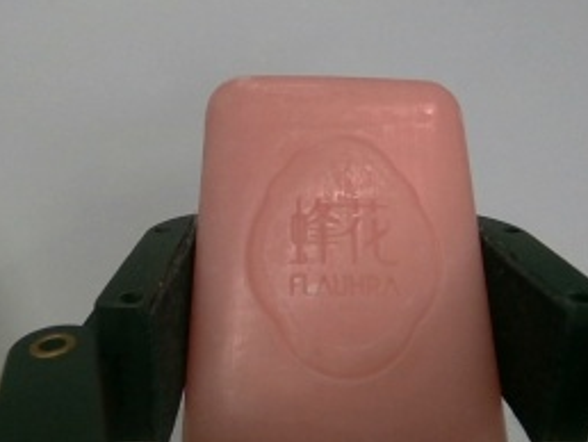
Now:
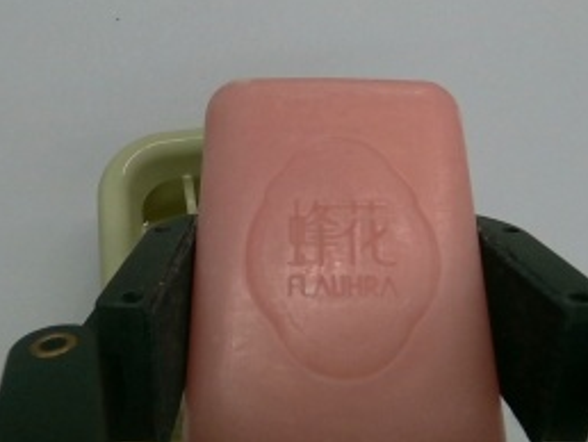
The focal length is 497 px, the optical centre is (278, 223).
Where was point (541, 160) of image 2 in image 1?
[136, 160]
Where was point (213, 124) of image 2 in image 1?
moved
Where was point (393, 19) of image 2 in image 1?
[6, 56]
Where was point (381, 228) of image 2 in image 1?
moved
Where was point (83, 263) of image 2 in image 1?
out of view
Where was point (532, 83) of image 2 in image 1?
[136, 88]
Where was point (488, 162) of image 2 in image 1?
[85, 174]
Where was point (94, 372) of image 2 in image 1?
on the gripper
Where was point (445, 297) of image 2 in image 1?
moved
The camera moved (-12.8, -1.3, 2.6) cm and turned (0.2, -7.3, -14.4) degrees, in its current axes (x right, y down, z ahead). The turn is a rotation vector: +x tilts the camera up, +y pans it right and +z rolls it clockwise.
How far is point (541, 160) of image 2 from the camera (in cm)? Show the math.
In image 1: (136, 160)
Lens distortion: small
Without the rotation = (136, 160) rotated by (-0.2, 7.3, 14.4) degrees = (221, 139)
Shift in x = 221 - 541 = -320 px
Pixels from centre = 221 - 278 = -57 px
Depth = (focal length * move right - pixels from centre * move ahead) / shift = (497 * (-12.8) - (-57) * 2.6) / (-320) = (-6361.6 - (-148.2)) / (-320) = -6213.4 / (-320) = 19.4 cm
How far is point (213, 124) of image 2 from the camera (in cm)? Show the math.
In image 1: it moved, so can't triangulate
Depth ~ 8.4 cm
